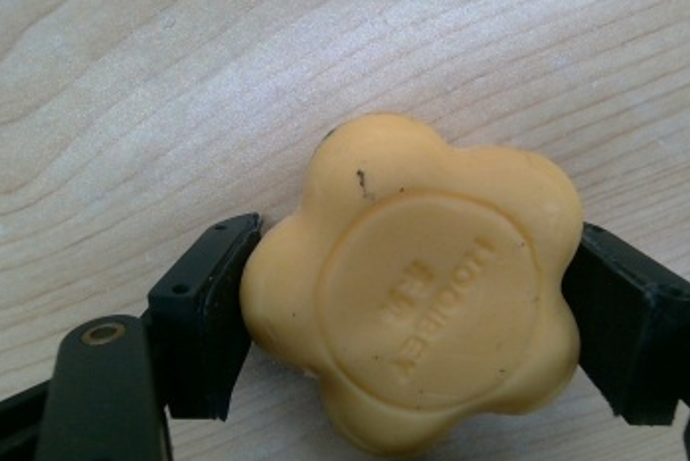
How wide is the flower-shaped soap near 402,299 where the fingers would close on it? 0.053 meters
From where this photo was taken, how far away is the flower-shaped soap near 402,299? 0.064 meters
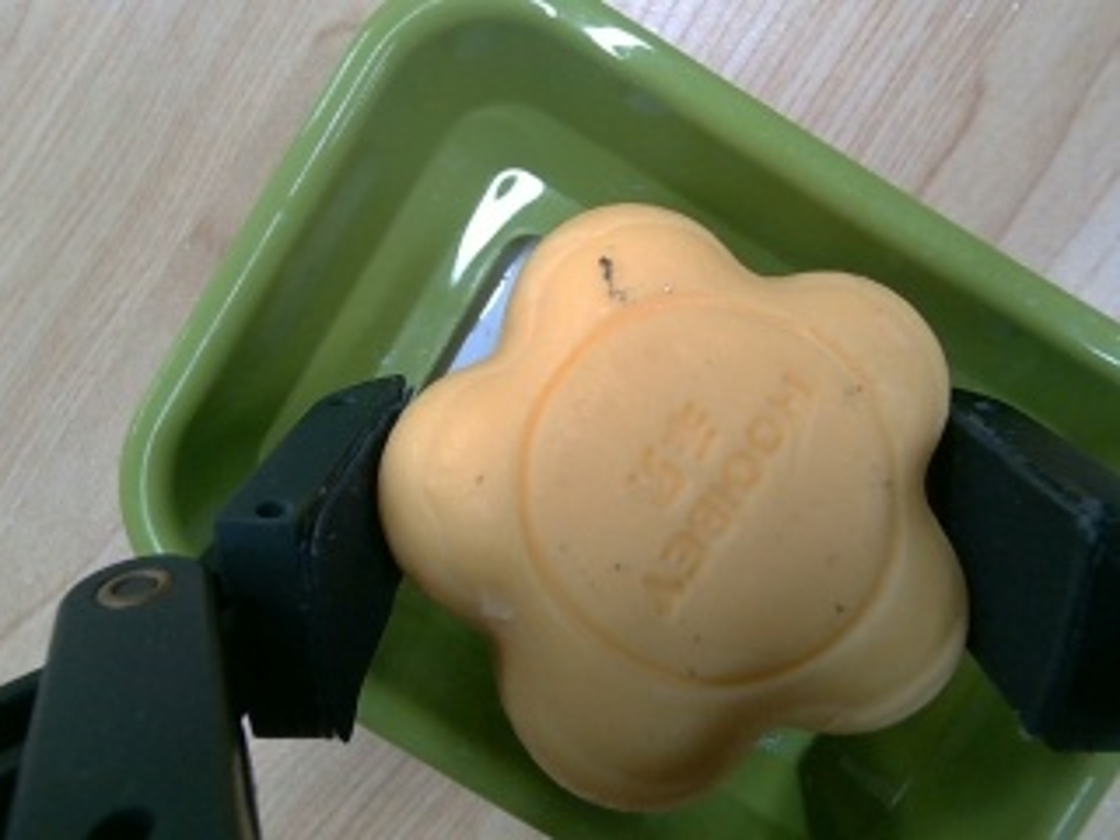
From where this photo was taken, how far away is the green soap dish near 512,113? 0.107 meters
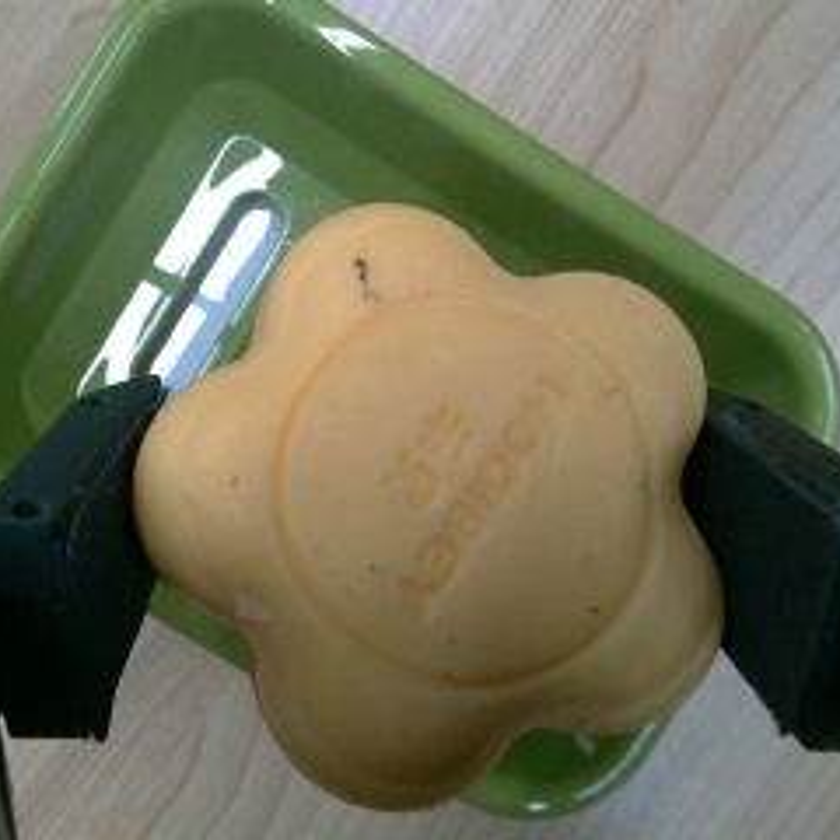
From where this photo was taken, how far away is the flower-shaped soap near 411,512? 0.067 meters
